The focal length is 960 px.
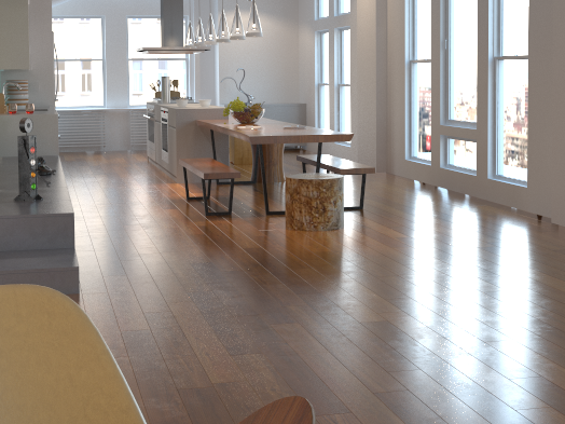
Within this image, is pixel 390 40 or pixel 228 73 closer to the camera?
pixel 390 40

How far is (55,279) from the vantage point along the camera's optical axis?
17.4ft

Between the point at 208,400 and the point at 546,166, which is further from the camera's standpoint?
the point at 546,166

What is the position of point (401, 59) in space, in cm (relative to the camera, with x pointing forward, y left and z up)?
(1097, -137, 175)

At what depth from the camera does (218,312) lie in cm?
494

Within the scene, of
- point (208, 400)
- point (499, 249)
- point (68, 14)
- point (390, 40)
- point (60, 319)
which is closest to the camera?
point (60, 319)

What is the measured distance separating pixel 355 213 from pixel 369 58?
12.6 feet

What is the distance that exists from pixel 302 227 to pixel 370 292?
2110 millimetres

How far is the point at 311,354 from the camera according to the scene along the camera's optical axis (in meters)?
4.22

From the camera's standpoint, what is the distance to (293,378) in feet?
12.8

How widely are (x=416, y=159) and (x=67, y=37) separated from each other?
265 inches

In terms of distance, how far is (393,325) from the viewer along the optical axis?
469 cm

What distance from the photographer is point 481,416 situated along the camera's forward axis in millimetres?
3476

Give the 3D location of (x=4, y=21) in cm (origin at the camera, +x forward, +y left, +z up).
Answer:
(969, 288, 198)

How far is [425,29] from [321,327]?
21.6ft

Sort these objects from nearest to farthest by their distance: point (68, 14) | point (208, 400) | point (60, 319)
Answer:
point (60, 319) → point (208, 400) → point (68, 14)

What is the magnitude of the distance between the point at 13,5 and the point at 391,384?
7.26 metres

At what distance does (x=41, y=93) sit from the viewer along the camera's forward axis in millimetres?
12290

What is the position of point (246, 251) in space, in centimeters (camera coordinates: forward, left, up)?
(657, 25, -27)

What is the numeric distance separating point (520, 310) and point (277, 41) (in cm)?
1066

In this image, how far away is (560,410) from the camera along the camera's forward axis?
11.6 feet

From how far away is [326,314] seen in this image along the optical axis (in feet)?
16.1

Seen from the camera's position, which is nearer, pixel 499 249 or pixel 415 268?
pixel 415 268
